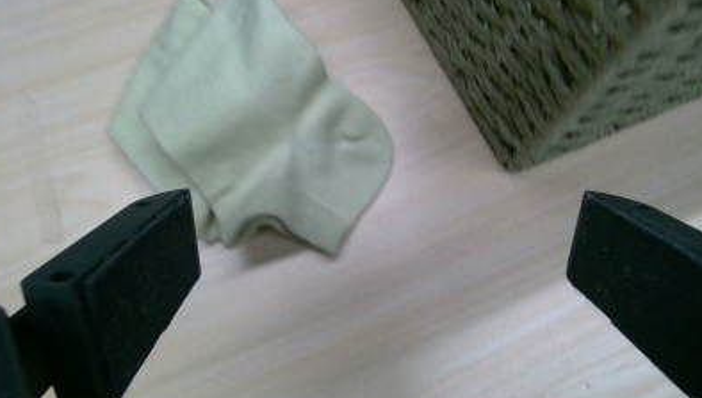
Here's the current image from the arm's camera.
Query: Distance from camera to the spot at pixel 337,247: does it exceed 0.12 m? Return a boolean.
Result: true
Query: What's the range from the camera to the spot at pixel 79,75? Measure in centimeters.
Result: Close to 21.3 cm.
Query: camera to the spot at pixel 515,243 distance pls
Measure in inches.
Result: Its depth is about 7.0 in.
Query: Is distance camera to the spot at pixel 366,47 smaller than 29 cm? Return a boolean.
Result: true
